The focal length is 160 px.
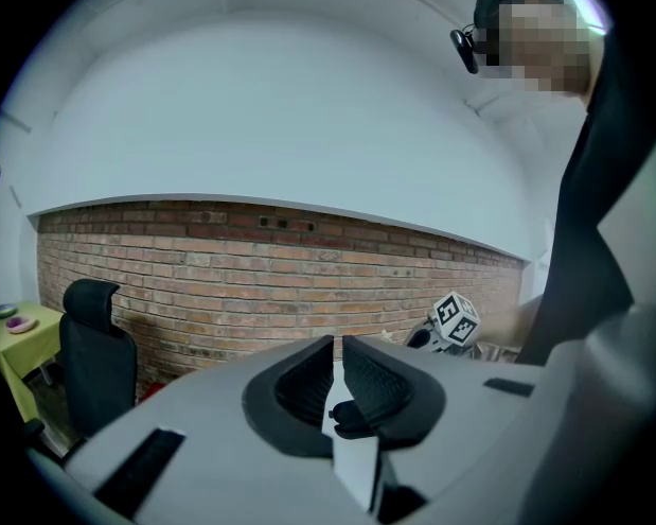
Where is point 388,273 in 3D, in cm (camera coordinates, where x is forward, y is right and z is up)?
(77.9, 30.6, -5.5)

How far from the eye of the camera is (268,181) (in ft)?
1.56

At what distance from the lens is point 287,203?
52.3cm

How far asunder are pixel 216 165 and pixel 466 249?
5.029 ft

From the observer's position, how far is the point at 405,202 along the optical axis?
2.042 feet

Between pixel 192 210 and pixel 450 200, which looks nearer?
pixel 192 210

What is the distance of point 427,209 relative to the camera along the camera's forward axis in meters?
0.66

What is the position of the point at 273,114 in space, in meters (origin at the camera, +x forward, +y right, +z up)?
(0.455, -0.209, 0.562)

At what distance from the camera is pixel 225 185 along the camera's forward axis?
44.0 cm

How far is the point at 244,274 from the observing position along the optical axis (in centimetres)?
60.7

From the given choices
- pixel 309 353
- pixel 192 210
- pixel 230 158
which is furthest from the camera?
pixel 192 210

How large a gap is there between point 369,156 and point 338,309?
26.63 inches

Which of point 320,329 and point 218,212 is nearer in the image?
point 218,212

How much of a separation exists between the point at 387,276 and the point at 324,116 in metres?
0.78

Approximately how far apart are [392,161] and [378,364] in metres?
0.77

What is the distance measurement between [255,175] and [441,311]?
2.132 ft

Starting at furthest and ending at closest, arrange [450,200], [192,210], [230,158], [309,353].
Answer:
[450,200]
[192,210]
[230,158]
[309,353]

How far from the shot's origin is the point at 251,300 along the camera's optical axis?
0.62m

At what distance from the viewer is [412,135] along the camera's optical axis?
2.053 feet

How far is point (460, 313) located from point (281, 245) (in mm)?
617

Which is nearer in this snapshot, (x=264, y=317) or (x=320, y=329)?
(x=264, y=317)

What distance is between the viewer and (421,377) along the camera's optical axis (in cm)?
5.1

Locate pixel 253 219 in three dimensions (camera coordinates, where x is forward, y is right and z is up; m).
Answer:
(0.604, -0.302, 0.176)
